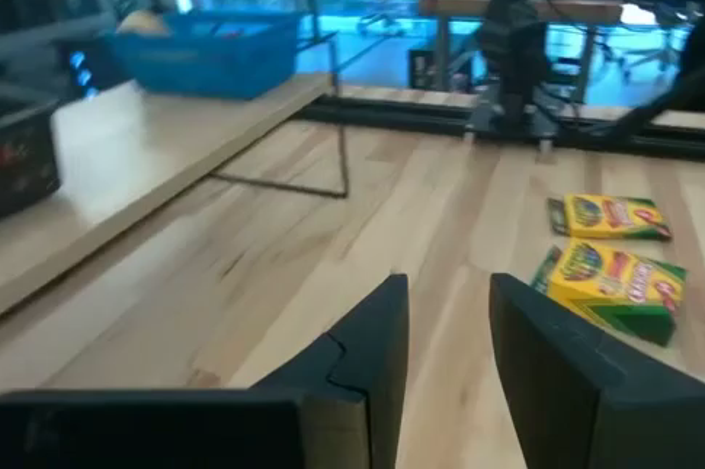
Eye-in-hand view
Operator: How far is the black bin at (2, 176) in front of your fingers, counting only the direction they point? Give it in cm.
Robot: 15
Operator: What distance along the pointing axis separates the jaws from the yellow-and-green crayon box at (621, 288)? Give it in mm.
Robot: 234
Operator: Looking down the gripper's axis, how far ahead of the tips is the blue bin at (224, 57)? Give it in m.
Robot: 0.34
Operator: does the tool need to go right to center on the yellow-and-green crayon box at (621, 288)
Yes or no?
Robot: Yes.
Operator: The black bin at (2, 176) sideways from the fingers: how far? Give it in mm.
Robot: 235 left
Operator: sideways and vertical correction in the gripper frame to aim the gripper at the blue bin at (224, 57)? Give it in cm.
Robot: 18 left and 4 up
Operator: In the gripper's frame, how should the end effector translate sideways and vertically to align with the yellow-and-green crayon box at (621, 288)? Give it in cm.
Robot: 16 right and 13 down
